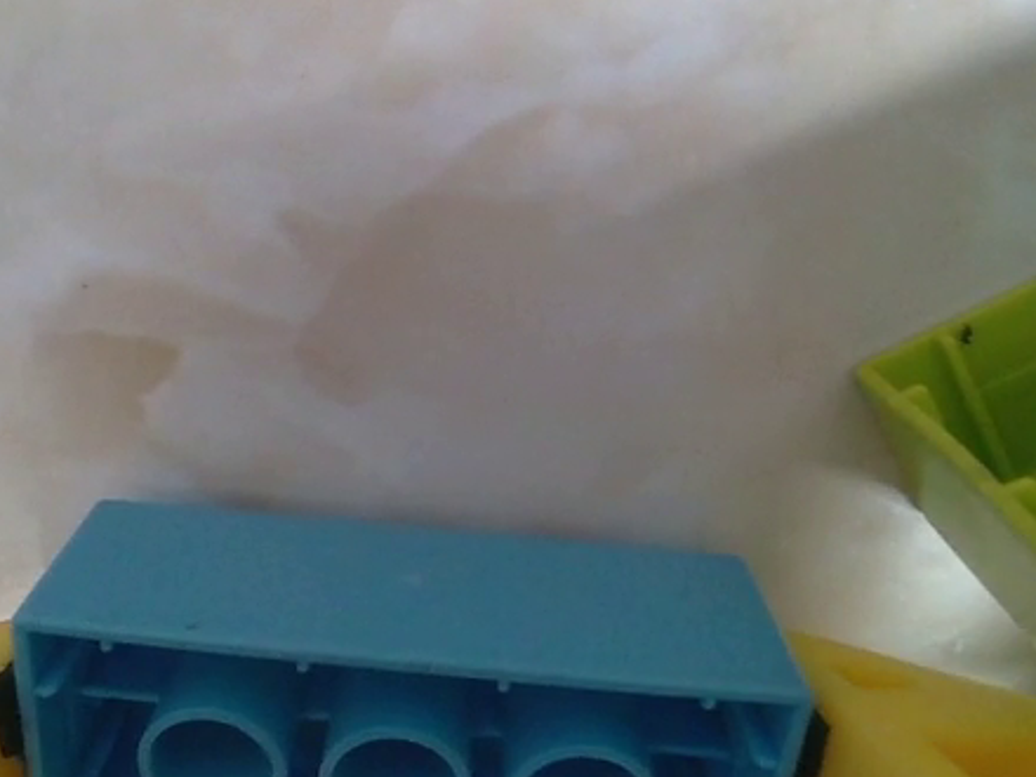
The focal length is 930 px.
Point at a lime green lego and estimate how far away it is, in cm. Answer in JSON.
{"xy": [1018, 410], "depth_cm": 7.8}
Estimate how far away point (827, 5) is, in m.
0.07
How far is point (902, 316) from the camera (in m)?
0.08
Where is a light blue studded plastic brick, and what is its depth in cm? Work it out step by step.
Position in the image: (276, 702)
Opposite edges: (20, 696), (808, 696)
Size in the image = 808 - 20 = 788 px
Actual size ≈ 6.3 cm
Depth = focal length × actual size / size in the image = 930 × 6.3 / 788 = 7.4 cm
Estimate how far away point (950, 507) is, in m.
0.08
